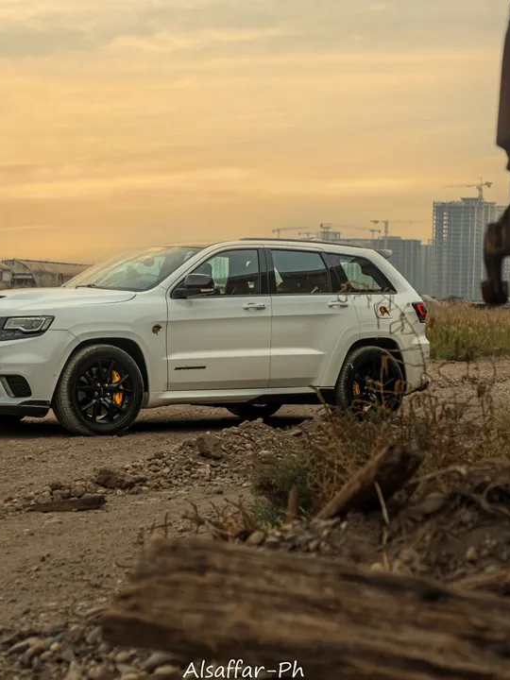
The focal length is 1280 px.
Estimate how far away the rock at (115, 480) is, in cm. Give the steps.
Endpoints: (94, 476), (136, 483)
Physical size: about 28.8 cm
Size in the image = sqrt((136 - 94)^2 + (483 - 476)^2) = 43 px
Distance from the camera = focal length * physical size / size in the image = 1280 * 28.8 / 43 = 857.3 cm
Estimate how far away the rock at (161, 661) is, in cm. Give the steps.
Endpoints: (144, 668), (183, 659)
Physical size: about 14.4 cm
Size in the image = sqrt((183 - 144)^2 + (668 - 659)^2) = 40 px
Distance from the camera = focal length * physical size / size in the image = 1280 * 14.4 / 40 = 460.8 cm
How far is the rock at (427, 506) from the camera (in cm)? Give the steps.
Endpoints: (417, 516), (446, 494)
Physical size: about 14.3 cm
Size in the image = sqrt((446 - 417)^2 + (516 - 494)^2) = 36 px
Distance from the camera = focal length * physical size / size in the image = 1280 * 14.3 / 36 = 508.4 cm
